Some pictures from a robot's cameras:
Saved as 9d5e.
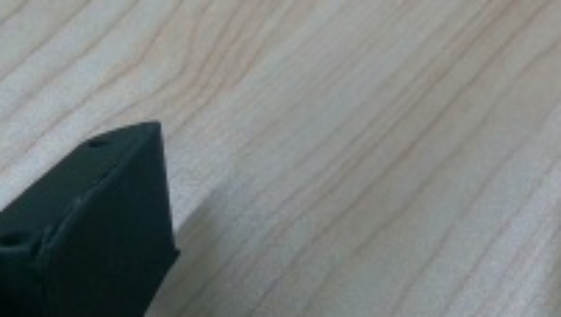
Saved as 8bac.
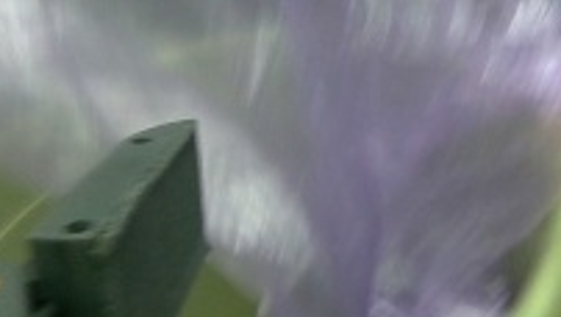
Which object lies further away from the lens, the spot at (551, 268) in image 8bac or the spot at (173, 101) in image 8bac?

The spot at (173, 101) in image 8bac lies farther out.

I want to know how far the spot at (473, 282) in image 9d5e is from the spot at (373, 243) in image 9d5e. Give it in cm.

Roughly 1.8 cm.

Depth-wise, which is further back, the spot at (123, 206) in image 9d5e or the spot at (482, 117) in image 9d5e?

The spot at (482, 117) in image 9d5e is further.

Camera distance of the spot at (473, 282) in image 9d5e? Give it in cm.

9.7 cm, roughly.

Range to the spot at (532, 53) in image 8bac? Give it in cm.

About 13.7 cm from the camera.

